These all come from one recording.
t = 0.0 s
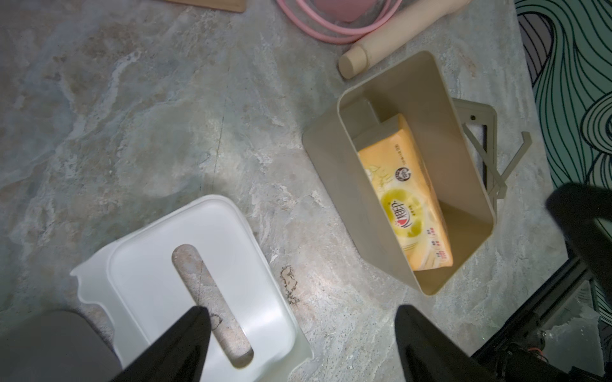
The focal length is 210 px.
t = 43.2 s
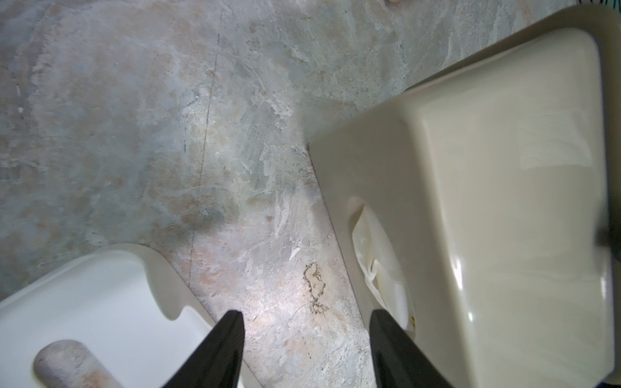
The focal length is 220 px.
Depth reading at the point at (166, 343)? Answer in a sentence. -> The scene depth at the point at (166, 343) is 134 mm.
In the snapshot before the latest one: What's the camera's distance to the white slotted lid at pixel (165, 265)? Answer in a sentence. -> The white slotted lid at pixel (165, 265) lies at roughly 199 mm from the camera.
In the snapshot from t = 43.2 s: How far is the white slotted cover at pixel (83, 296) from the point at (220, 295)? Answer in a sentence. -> Going straight from the white slotted cover at pixel (83, 296) to the point at (220, 295) covers 71 mm.
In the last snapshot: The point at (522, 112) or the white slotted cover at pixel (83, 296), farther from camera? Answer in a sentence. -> Of the point at (522, 112) and the white slotted cover at pixel (83, 296), the one with the larger depth is the white slotted cover at pixel (83, 296).
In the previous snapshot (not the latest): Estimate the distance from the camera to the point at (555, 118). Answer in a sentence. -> The range from the camera to the point at (555, 118) is 419 mm.
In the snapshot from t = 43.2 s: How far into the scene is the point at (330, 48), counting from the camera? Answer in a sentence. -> Relative to the camera, the point at (330, 48) sits at a depth of 171 mm.
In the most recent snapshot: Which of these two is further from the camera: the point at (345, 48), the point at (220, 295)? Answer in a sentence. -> Between the point at (345, 48) and the point at (220, 295), the more distant from the lens is the point at (345, 48).
